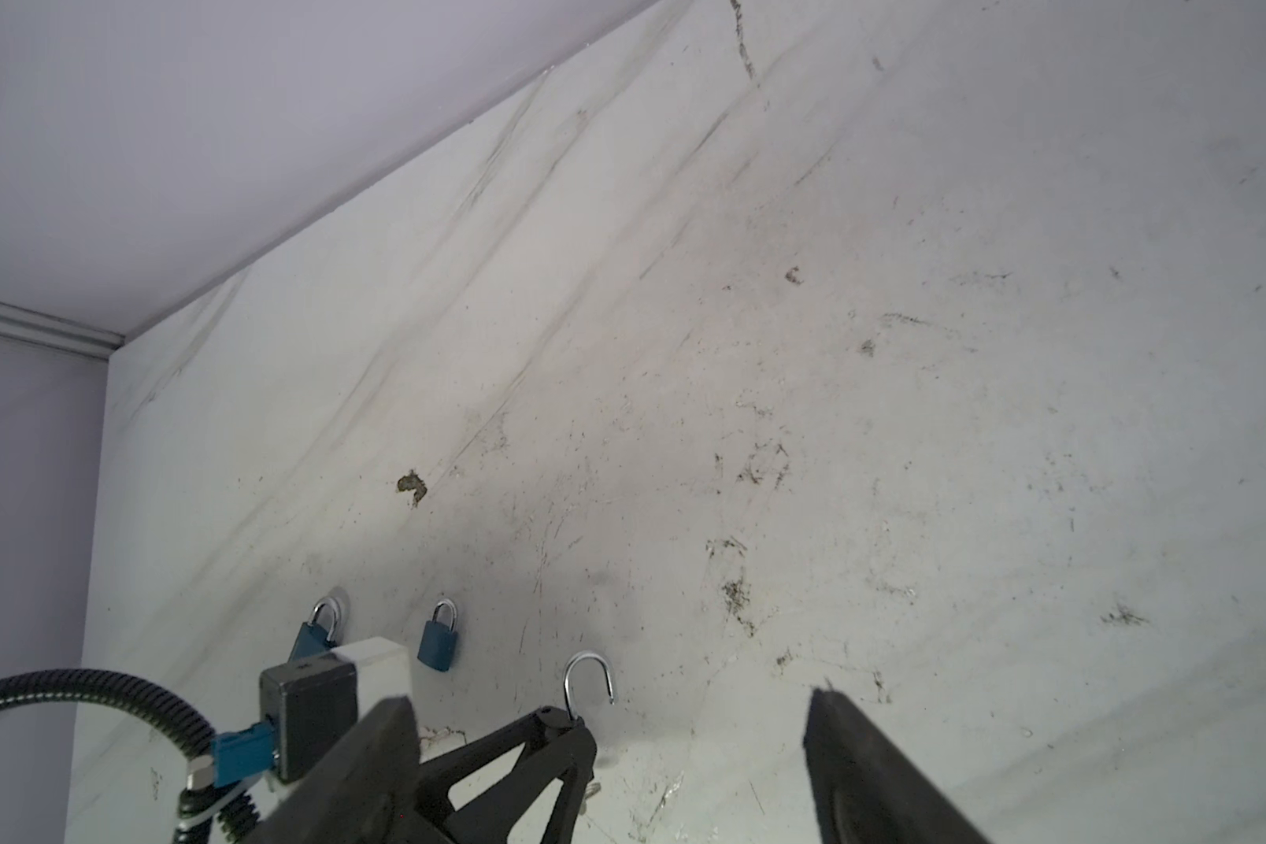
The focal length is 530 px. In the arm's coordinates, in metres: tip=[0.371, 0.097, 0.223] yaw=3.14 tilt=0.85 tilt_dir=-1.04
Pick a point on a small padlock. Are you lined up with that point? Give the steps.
Small padlock: at (438, 642)
Where the gripper would land, going straight down: (801, 611)
Offset right in the image ≈ -0.233 m
Offset up in the image ≈ -0.025 m
Image right, in the arm's axes = (cos(yaw), sin(yaw)) = (cos(3.14), sin(3.14)) = (-1.000, 0.002)
Image up, in the arm's axes = (-sin(yaw), cos(yaw)) = (-0.002, -1.000)
Move = offset right * image right + offset up * image up = -0.233 * (-1.000, 0.002) + (-0.025) * (-0.002, -1.000) = (0.233, 0.025) m
Goal = tip + move = (0.371, 0.097) + (0.233, 0.025) = (0.604, 0.122) m
Length of the move = sqrt(0.233^2 + 0.025^2) = 0.234 m
Lined up (within 0.02 m)? 0.234 >= 0.02, so no
